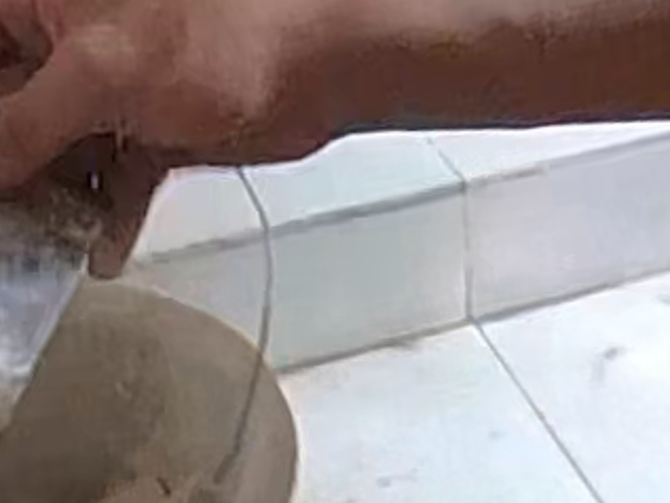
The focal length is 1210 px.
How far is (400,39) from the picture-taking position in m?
0.342

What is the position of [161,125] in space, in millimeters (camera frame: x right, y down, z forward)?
(-47, -34, 335)

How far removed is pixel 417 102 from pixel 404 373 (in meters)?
0.468

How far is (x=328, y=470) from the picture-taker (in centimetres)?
73.2

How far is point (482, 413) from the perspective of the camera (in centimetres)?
76.5

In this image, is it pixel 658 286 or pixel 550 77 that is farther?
pixel 658 286

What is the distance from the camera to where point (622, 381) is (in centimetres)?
78.6

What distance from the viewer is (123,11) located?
327 millimetres

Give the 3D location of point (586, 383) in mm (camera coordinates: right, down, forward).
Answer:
(166, 87, 790)

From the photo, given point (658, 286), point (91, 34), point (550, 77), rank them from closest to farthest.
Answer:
point (91, 34), point (550, 77), point (658, 286)

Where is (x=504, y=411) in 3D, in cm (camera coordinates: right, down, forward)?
(10.8, 10.2, 76.6)

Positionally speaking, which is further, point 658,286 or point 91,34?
point 658,286

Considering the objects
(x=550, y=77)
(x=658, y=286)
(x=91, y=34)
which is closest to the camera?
(x=91, y=34)

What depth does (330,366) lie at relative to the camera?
2.662 feet

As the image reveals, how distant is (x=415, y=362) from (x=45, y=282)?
495 mm

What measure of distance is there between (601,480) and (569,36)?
1.351 feet

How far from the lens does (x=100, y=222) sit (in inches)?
14.21

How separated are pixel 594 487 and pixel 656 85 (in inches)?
15.14

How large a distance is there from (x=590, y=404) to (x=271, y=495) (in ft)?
1.215

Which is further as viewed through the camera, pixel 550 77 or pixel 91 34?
pixel 550 77

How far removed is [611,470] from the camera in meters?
0.713

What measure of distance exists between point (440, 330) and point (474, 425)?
97 mm

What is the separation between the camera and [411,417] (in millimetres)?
772
